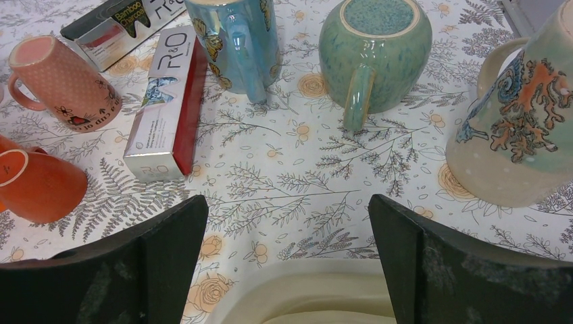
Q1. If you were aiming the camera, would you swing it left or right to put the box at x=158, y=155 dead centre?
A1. left

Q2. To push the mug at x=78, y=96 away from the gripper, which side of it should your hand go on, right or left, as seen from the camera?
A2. right

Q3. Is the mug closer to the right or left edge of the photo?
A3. left

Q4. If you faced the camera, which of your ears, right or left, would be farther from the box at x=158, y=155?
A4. left

